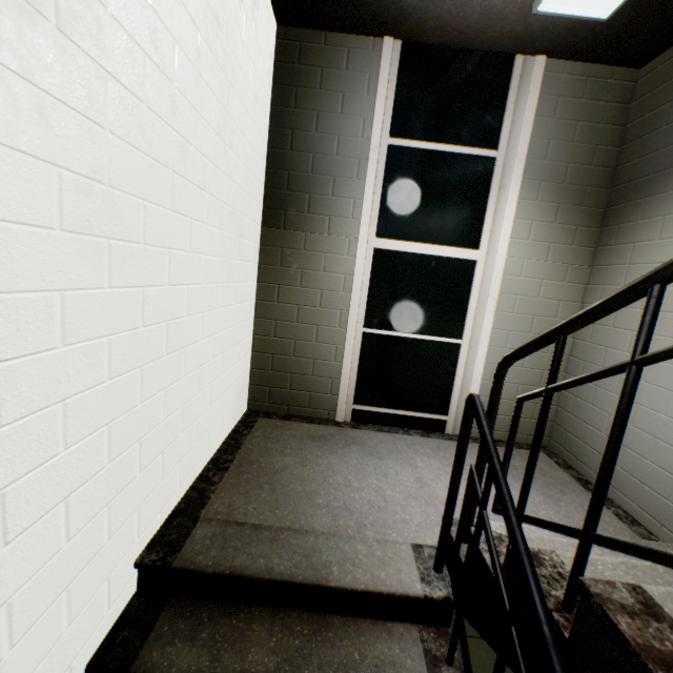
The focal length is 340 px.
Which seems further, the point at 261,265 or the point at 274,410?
the point at 274,410

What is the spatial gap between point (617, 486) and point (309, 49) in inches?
165

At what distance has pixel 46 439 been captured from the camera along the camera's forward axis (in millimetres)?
980

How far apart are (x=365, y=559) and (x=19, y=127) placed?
207 centimetres

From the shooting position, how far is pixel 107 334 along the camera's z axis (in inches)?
46.7

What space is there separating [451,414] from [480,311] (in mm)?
1095

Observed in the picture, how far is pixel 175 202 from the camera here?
153cm

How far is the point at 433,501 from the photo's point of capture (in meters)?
2.25

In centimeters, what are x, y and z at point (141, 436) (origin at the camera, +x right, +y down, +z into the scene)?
(-86, 44, 148)

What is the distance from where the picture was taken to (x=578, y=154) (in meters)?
2.88

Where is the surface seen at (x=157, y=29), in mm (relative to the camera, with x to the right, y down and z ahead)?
(-668, -1141, 1253)

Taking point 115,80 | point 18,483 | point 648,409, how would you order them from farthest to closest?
point 648,409
point 115,80
point 18,483

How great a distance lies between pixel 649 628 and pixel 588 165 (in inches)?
132

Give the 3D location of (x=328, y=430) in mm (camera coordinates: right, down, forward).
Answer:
(-73, 865, 3094)

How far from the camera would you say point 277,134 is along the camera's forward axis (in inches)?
114

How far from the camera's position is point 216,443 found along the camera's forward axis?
252cm

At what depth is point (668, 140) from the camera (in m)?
2.43

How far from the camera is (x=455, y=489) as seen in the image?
1.60 m

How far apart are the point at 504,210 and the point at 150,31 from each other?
2.78 meters

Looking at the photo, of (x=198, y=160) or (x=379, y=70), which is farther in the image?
(x=379, y=70)

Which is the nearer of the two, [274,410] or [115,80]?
[115,80]

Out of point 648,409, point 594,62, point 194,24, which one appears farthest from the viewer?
point 594,62

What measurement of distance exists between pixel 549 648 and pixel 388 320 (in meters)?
2.67
